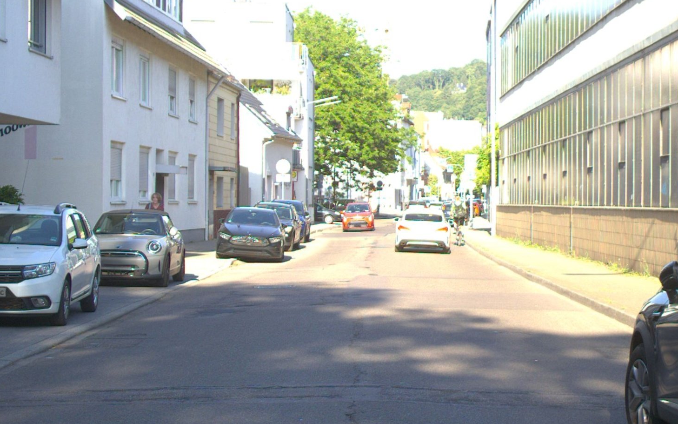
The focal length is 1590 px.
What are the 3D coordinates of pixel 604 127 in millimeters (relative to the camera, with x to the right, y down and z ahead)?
(6680, -2115, 39979)

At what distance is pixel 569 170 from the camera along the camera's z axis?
47.3 m

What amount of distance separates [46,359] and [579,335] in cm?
659

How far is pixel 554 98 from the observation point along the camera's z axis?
51.6m

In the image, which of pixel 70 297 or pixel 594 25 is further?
pixel 594 25

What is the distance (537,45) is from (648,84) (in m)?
24.8

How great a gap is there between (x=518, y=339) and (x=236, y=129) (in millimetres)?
44518

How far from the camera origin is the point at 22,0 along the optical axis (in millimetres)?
31200

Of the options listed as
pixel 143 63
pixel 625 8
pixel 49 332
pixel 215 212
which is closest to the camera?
pixel 49 332

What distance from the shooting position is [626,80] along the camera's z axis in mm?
36318

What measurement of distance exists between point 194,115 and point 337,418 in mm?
41218

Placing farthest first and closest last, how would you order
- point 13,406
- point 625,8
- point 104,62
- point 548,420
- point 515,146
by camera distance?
1. point 515,146
2. point 104,62
3. point 625,8
4. point 13,406
5. point 548,420

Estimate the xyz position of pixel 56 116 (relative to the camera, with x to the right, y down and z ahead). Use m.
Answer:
(-5.99, -2.00, 33.86)

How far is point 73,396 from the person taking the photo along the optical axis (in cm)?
1305

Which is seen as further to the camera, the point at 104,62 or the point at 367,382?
the point at 104,62

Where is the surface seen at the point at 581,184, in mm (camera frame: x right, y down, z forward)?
(6780, -761, 44382)

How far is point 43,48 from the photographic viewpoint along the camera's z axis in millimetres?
32848

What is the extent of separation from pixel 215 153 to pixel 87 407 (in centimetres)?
4456

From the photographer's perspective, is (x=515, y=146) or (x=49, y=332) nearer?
(x=49, y=332)

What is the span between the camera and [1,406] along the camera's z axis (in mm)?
12349

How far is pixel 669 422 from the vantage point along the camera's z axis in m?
9.86

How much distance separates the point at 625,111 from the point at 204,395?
25102 mm

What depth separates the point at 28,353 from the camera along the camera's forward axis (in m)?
16.7
